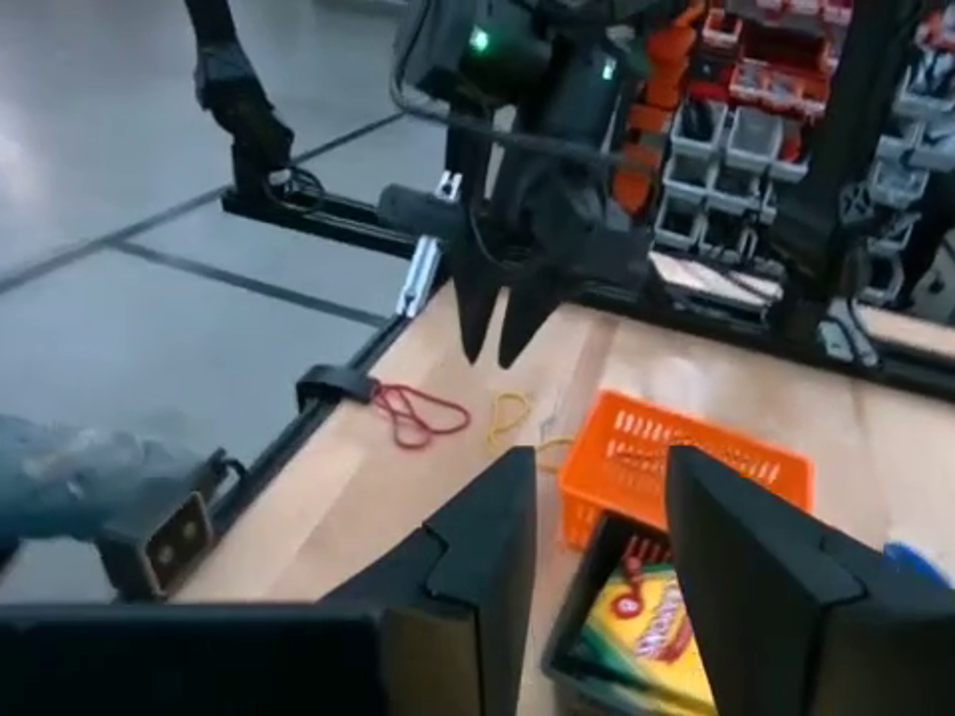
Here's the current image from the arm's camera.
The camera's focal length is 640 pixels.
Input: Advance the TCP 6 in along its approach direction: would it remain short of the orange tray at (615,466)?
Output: Yep.
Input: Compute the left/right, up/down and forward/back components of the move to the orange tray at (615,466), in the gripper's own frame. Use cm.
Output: Right by 4.8 cm, then down by 18.5 cm, then forward by 32.3 cm.
